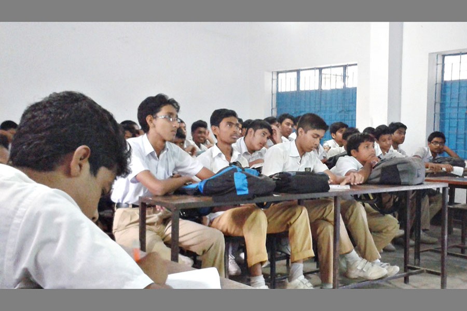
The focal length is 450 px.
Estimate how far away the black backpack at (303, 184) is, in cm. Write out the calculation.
Opposite edges: (269, 177), (328, 177)
Actual span ≈ 34.1 cm
Span in pixels = 328 - 269 = 59 px
Distance from the camera = focal length × actual span / span in pixels = 450 × 34.1 / 59 = 260.1 cm
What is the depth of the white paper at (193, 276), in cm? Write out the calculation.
Opposite edges: (166, 279), (220, 279)
Actual span ≈ 12.8 cm
Span in pixels = 220 - 166 = 54 px
Distance from the camera = focal length × actual span / span in pixels = 450 × 12.8 / 54 = 106.7 cm
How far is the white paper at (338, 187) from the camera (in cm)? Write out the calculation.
Opposite edges: (329, 187), (350, 187)
Actual span ≈ 13.1 cm
Span in pixels = 350 - 329 = 21 px
Distance from the camera = focal length × actual span / span in pixels = 450 × 13.1 / 21 = 280.7 cm
